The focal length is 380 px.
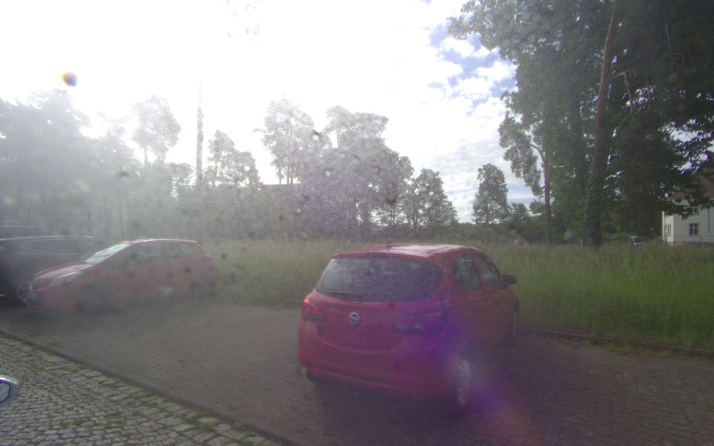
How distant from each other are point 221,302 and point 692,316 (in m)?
9.06

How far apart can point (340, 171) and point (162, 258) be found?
4885 centimetres

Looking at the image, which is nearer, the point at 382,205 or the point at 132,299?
the point at 132,299

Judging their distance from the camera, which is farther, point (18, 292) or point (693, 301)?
point (18, 292)

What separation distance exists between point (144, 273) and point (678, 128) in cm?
2078

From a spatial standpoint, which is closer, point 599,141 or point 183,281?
point 183,281

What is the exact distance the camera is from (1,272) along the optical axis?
8580 millimetres

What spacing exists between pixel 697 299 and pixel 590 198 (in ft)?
59.4

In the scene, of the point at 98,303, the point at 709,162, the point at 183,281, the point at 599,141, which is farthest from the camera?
the point at 709,162

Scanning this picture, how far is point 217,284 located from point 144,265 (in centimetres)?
199

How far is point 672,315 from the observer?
5.60 meters

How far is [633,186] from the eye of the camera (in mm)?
17327

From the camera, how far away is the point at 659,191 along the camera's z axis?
1748 cm

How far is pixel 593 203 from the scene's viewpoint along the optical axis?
71.4 ft

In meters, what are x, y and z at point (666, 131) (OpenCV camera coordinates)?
(14.24, -4.05, 17.62)

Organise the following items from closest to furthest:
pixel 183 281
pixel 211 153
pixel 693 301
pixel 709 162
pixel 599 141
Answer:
pixel 693 301
pixel 183 281
pixel 599 141
pixel 709 162
pixel 211 153

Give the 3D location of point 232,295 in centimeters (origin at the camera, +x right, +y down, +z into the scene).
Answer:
(-313, 174, 957)

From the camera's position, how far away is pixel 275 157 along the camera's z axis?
54.6m

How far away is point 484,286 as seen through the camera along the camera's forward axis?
13.9 ft

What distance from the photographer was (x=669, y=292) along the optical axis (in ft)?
20.5

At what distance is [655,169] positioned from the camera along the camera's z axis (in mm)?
17977

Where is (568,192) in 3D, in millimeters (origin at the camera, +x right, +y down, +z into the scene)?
(14325, -1973, 25922)

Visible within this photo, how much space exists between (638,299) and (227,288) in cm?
909
